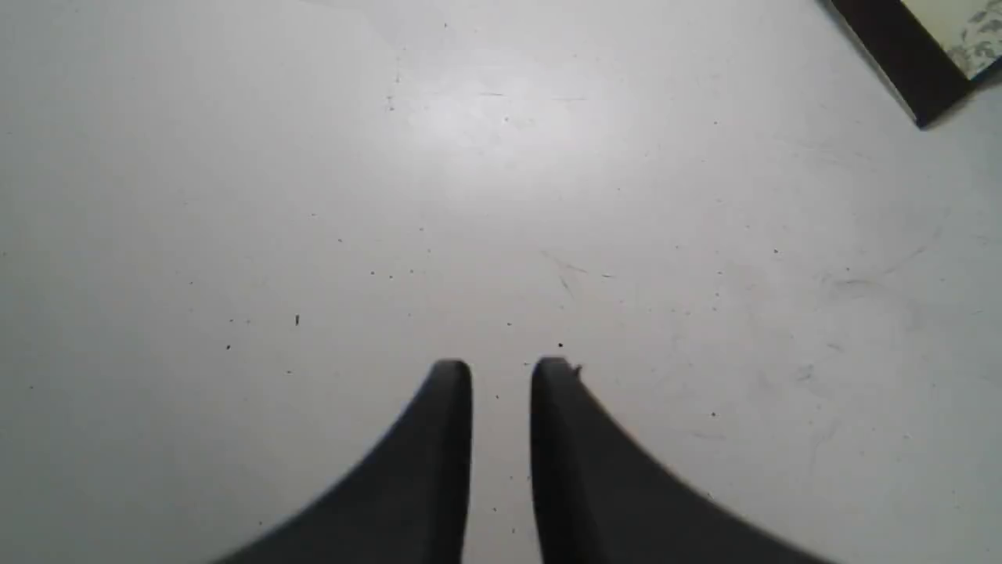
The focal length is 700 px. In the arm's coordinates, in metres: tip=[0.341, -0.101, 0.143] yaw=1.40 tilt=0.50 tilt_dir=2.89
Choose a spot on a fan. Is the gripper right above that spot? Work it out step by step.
Fan: pixel (913, 54)
Going straight down, the gripper lands at: (475, 373)
Offset right in the image: about 0.200 m
Offset up in the image: about 0.143 m
Image right, in the arm's axes = (cos(yaw), sin(yaw)) = (cos(1.40), sin(1.40)) = (0.170, 0.985)
Image up, in the arm's axes = (-sin(yaw), cos(yaw)) = (-0.985, 0.170)
Move = offset right * image right + offset up * image up = 0.200 * (0.170, 0.985) + 0.143 * (-0.985, 0.170) = (-0.107, 0.221) m
Goal = tip + move = (0.341, -0.101) + (-0.107, 0.221) = (0.234, 0.120) m
Distance to move = sqrt((-0.107)^2 + 0.221^2) = 0.246 m
Lined up (within 0.02 m)? 0.246 >= 0.02, so no
